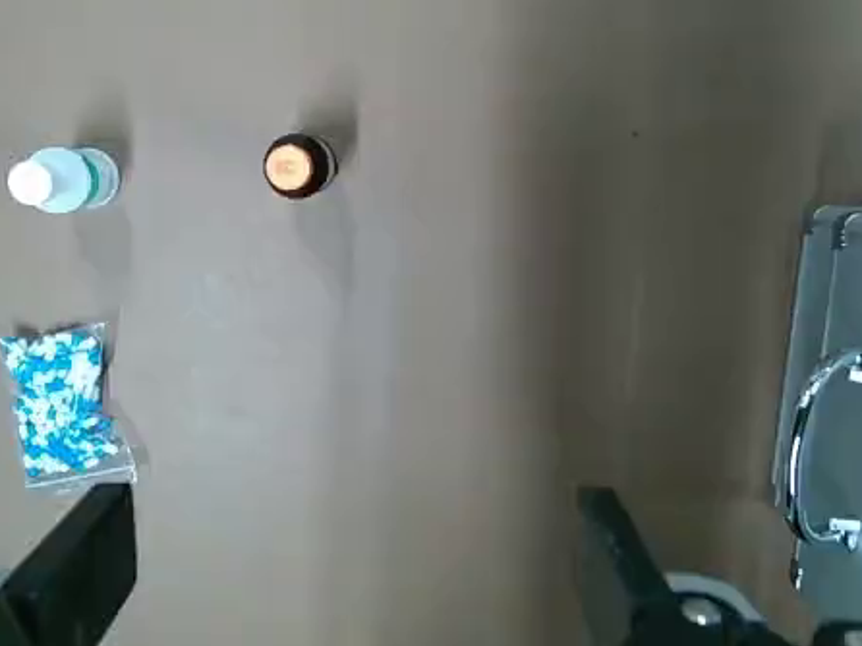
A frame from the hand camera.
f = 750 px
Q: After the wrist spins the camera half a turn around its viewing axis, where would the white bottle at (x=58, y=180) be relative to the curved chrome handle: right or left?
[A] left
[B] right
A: [B]
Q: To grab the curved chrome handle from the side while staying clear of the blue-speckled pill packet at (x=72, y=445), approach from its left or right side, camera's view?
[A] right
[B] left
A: [A]
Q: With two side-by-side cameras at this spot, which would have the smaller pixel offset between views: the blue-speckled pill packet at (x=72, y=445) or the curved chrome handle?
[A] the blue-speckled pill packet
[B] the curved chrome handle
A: [A]
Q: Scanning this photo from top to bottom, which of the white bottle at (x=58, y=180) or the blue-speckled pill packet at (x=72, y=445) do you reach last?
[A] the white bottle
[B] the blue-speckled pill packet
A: [B]
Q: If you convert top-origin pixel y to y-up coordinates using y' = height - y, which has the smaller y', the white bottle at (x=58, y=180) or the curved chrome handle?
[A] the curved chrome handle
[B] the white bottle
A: [A]
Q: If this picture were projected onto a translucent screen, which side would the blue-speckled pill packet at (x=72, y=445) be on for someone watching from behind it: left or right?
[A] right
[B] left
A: [A]
